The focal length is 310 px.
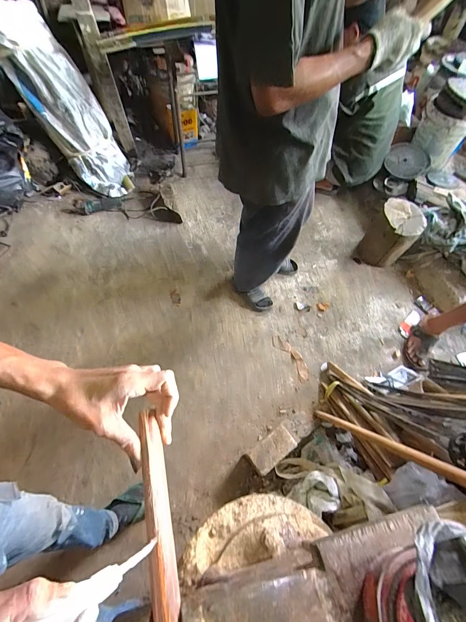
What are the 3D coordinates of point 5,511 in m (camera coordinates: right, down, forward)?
(-0.380, 0.334, 0.515)

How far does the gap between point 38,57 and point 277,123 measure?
5.171 feet

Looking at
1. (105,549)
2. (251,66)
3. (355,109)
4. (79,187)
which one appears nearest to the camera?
(251,66)

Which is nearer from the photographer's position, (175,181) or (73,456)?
(73,456)

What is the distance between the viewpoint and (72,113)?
1.67 metres

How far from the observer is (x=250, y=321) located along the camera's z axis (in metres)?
1.49

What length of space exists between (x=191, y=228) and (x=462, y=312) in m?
1.39

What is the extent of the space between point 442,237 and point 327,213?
2.137 ft

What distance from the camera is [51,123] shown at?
169.1 cm

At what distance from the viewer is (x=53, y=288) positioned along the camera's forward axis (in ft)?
5.14

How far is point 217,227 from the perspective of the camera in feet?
5.97

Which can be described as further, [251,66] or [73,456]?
[73,456]

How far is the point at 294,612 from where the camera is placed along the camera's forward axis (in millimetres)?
276

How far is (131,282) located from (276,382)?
0.88 metres

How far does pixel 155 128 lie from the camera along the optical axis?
216.3 centimetres

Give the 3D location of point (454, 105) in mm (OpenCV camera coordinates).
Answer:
(1365, -1266, 1906)

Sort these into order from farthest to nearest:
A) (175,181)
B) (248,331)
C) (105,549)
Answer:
1. (175,181)
2. (248,331)
3. (105,549)

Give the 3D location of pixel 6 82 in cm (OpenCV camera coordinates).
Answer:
(-115.8, -116.6, 157.9)

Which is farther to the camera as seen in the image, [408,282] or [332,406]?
[408,282]

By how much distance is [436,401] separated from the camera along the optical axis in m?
1.06

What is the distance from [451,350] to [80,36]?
242.6 centimetres

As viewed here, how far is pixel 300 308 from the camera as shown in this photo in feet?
5.09

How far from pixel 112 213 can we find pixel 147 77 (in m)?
1.04
